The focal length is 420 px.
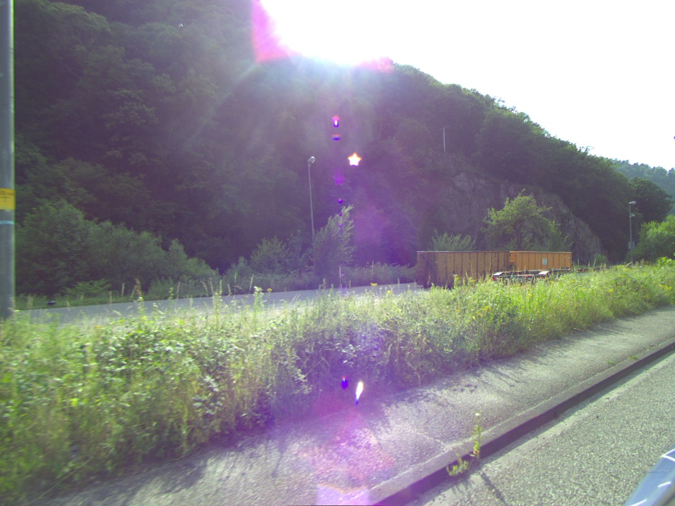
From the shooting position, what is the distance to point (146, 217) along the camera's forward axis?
78702mm

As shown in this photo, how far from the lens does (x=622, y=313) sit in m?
9.13

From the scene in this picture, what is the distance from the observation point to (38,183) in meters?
57.1

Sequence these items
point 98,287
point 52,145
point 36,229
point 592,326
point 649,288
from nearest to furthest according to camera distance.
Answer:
point 592,326
point 649,288
point 98,287
point 36,229
point 52,145

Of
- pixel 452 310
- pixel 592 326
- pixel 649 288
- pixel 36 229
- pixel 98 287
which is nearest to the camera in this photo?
pixel 452 310

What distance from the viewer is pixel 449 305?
6.42 metres

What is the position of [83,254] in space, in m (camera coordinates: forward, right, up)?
(28.02, -16.91, -0.09)

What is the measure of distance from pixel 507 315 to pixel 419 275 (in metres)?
20.3

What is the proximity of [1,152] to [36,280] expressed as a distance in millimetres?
48897

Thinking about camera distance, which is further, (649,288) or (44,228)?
(44,228)

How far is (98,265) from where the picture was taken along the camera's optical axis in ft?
89.8

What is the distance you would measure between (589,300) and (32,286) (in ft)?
96.1

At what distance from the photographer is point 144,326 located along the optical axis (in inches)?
500

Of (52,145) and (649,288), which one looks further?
(52,145)

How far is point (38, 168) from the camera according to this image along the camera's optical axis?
5779cm

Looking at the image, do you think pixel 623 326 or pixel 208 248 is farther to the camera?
pixel 208 248

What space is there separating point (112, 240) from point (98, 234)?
35.2 inches

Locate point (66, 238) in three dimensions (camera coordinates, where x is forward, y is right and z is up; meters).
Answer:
(26.97, -17.39, 0.89)

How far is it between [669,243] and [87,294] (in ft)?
228

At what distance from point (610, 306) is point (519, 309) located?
377 cm

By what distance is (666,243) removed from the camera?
5565cm

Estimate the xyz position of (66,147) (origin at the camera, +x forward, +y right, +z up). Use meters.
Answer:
(73.67, -47.56, 17.84)

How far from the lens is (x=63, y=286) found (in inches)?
1000
